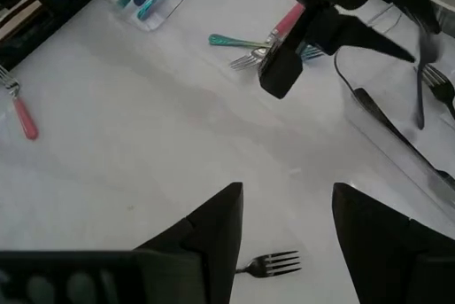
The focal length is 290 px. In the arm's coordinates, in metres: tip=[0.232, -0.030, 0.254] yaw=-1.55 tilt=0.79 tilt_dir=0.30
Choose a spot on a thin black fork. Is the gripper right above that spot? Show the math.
Thin black fork: pixel (261, 268)
Going straight down, the gripper lands at: (331, 242)
Offset right in the picture ~ -0.087 m
Offset up in the picture ~ -0.029 m
Picture right, in the arm's axes = (cos(yaw), sin(yaw)) = (cos(-1.55), sin(-1.55)) = (0.021, -1.000)
Picture up, in the arm's axes = (-sin(yaw), cos(yaw)) = (1.000, 0.021)
Move = offset right * picture right + offset up * picture up = -0.087 * (0.021, -1.000) + (-0.029) * (1.000, 0.021) = (-0.031, 0.086) m
Target = tip + move = (0.232, -0.030) + (-0.031, 0.086) = (0.201, 0.056) m
Length of the move = sqrt((-0.031)**2 + 0.086**2) = 0.091 m
Lined up (within 0.02 m)? 0.091 >= 0.02, so no
